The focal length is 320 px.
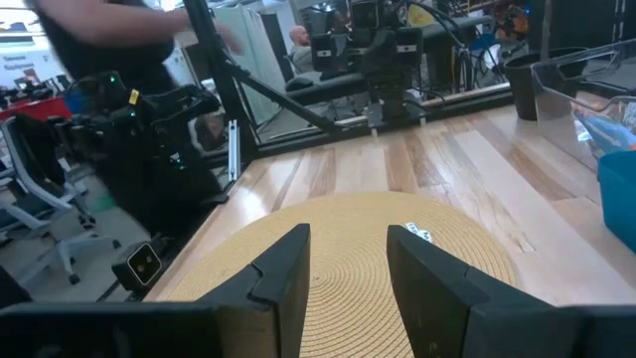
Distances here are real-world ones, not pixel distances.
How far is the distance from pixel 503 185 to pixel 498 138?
0.530 feet

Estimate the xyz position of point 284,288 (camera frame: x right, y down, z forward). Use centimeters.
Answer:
(-0.7, 2.1, 6.4)

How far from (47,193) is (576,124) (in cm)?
268.7

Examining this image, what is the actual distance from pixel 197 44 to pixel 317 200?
45.3 centimetres

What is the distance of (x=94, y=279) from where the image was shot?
84.42 inches

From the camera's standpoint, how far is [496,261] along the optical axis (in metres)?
0.308

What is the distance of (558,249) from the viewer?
0.991 feet

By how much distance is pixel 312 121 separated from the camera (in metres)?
0.746

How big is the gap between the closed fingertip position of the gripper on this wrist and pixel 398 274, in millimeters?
21

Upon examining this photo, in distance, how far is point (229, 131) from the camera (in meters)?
0.762

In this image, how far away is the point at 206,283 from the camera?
394 mm

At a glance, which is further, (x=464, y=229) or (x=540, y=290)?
(x=464, y=229)

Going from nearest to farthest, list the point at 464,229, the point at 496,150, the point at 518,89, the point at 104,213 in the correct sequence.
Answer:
the point at 464,229
the point at 496,150
the point at 518,89
the point at 104,213

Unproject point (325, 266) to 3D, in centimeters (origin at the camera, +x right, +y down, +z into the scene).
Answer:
(0.7, 9.5, 36.7)

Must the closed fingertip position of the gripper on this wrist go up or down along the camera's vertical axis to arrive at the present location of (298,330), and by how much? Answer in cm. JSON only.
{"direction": "down", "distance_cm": 1.9}

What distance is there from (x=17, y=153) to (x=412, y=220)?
103.39 inches

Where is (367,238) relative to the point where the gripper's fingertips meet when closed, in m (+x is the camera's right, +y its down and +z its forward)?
(0.047, 0.049, 0.284)

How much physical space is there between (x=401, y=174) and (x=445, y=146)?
0.382 feet

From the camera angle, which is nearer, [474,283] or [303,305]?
[474,283]

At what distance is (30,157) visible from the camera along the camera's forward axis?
6.949 feet

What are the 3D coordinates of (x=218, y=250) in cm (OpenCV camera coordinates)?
(-14.4, 9.6, 45.8)

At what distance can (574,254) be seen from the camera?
29.1cm

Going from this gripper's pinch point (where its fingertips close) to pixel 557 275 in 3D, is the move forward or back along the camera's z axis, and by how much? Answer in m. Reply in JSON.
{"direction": "forward", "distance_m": 0.167}

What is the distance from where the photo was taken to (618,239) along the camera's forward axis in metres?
0.293

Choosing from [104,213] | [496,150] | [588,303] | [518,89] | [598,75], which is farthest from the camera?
[104,213]

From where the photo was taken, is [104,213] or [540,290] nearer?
[540,290]

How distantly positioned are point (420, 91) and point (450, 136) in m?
0.167
